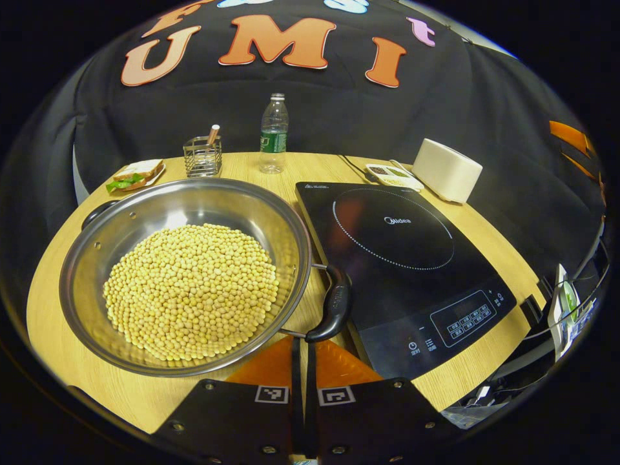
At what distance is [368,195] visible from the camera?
0.34 metres

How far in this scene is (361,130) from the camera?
2.239 ft

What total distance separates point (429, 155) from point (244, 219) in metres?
0.57

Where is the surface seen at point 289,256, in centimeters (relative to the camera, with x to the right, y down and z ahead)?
(-2.0, 2.7, 20.4)

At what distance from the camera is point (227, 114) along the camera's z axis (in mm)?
555

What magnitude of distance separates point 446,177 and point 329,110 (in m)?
0.46

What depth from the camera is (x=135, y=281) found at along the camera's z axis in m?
0.17

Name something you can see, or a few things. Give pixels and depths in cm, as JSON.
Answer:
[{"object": "induction cooktop", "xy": [404, 265], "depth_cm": 21.9}]

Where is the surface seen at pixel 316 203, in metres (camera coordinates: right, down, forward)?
(0.009, -0.047, 0.294)

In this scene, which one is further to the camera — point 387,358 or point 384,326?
point 384,326

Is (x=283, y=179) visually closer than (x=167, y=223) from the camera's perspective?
No

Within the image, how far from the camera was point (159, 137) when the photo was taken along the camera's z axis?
534 millimetres

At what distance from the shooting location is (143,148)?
0.54 metres

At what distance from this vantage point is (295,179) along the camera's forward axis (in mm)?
476

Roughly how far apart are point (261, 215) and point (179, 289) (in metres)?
0.14

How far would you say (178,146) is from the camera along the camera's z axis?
58.9cm

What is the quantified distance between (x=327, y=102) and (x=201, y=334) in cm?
77.0

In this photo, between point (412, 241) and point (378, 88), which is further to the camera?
point (378, 88)
